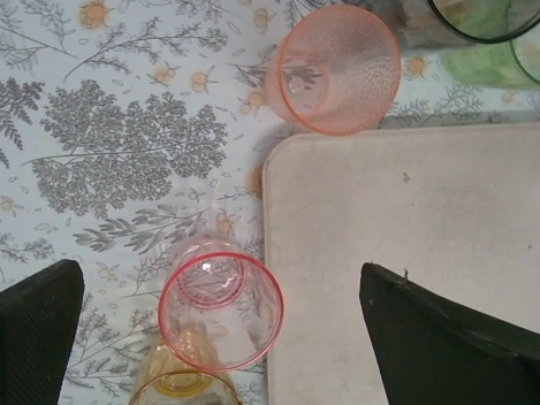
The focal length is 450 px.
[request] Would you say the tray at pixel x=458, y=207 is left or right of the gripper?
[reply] Right
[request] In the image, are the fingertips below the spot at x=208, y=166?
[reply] Yes
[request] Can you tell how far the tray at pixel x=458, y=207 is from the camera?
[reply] 0.397 metres
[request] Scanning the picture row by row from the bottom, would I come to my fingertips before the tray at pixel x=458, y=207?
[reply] Yes
